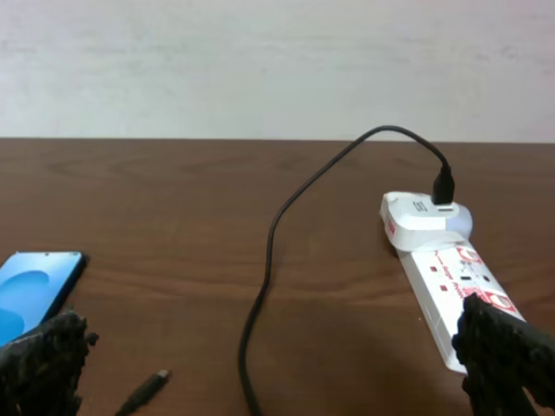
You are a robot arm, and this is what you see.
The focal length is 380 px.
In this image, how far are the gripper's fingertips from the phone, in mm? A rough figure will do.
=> Right now, the phone is 296 millimeters from the gripper tips.
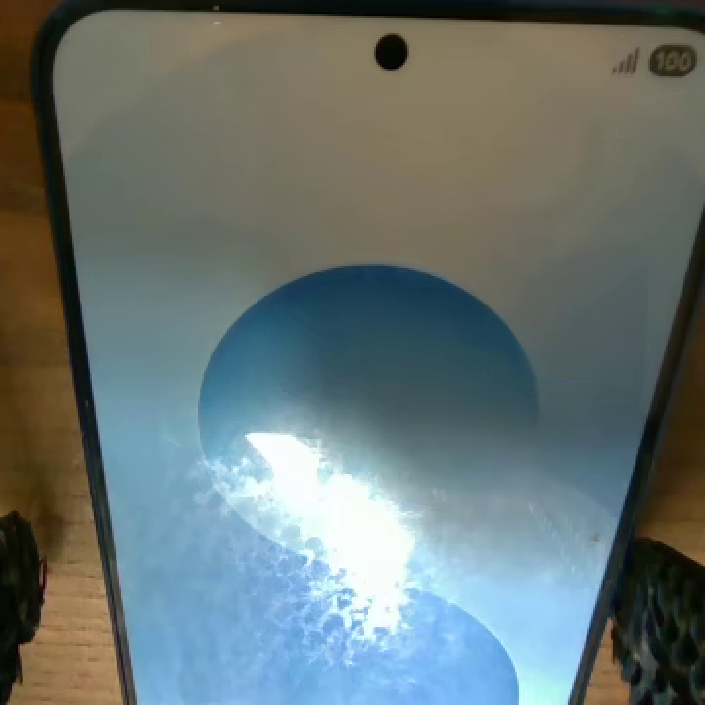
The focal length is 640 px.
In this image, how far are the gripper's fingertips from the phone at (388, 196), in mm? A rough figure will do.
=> Right now, the phone is 57 millimeters from the gripper tips.
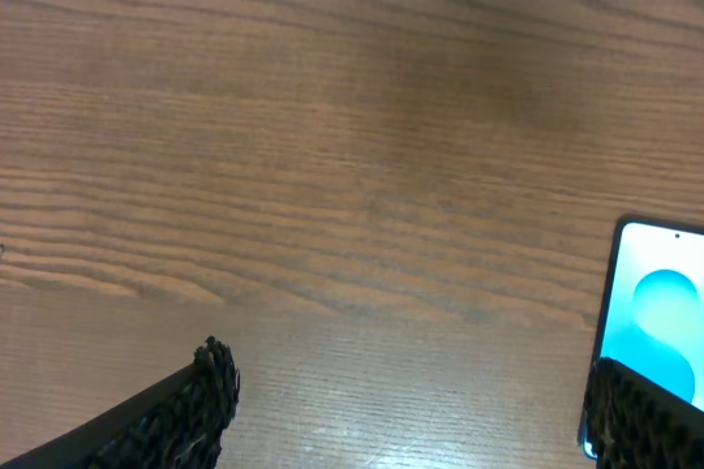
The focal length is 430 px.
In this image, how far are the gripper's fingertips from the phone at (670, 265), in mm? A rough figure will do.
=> Right now, the phone is 248 millimeters from the gripper tips.
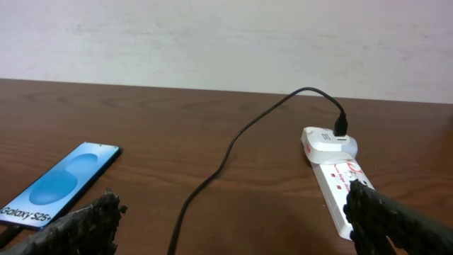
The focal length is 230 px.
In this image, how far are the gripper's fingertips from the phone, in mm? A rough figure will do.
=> Right now, the phone is 298 millimeters from the gripper tips.
